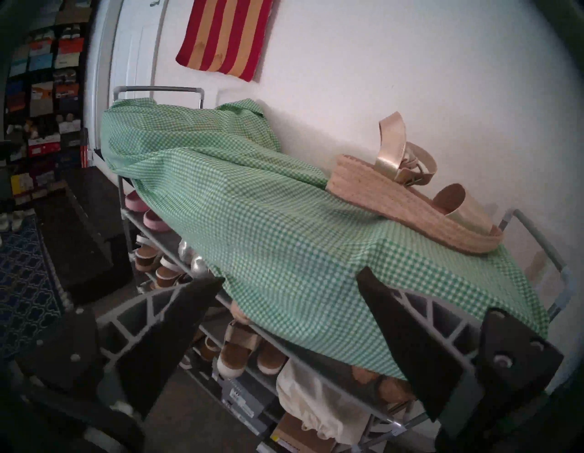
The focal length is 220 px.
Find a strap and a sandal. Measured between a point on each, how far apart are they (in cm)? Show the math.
Strap: at (400, 156), depth ≈ 24.2 cm
Sandal: at (453, 219), depth ≈ 24.6 cm
Gap across the image ≈ 10.0 cm
Depth gap = 24.6 - 24.2 = 0.4 cm
Total distance = √(gap across the image² + depth gap²) = √(10.0² + 0.4²) = 10.0 cm
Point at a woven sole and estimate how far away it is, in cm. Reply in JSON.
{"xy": [355, 181], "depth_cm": 27.9}
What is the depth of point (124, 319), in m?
0.06
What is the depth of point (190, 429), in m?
0.69
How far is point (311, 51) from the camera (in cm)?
48.9
